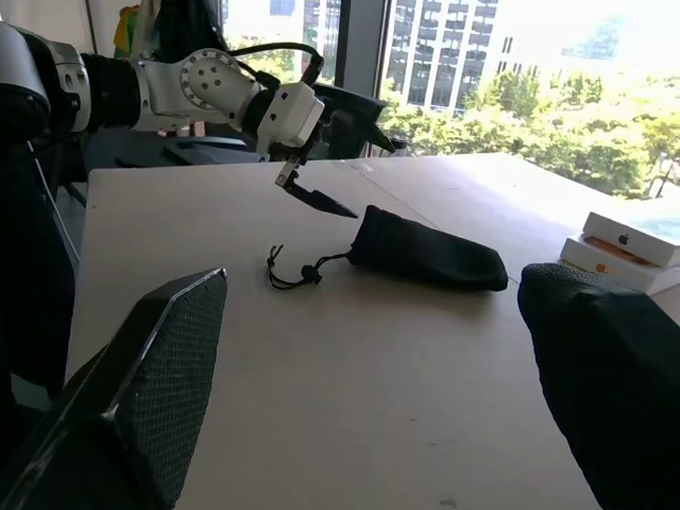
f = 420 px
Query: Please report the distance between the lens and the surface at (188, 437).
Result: about 7.4 cm
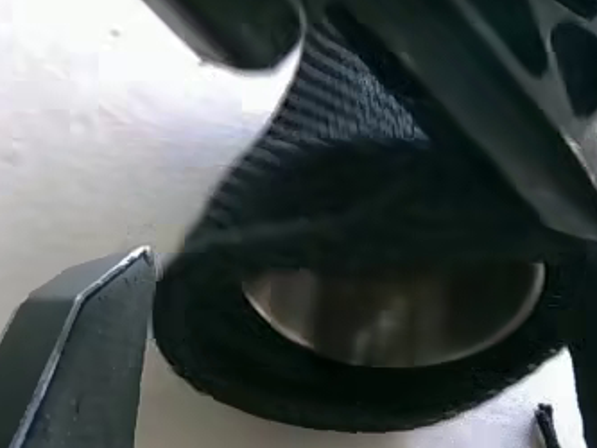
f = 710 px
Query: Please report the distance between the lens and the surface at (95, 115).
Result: about 17.6 cm
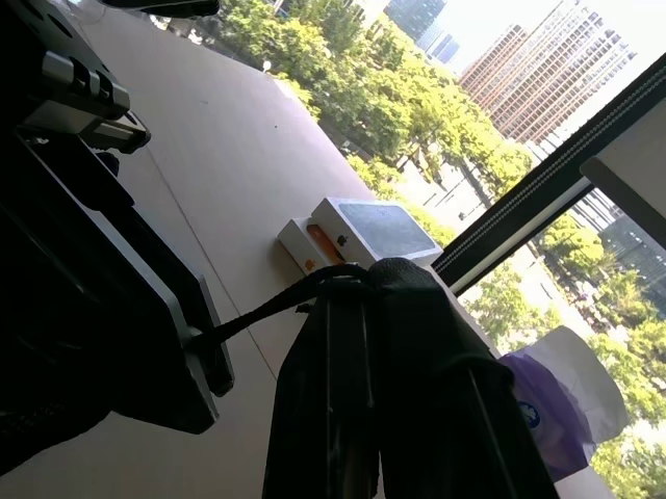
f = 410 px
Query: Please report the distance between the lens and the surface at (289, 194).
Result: about 48.4 cm
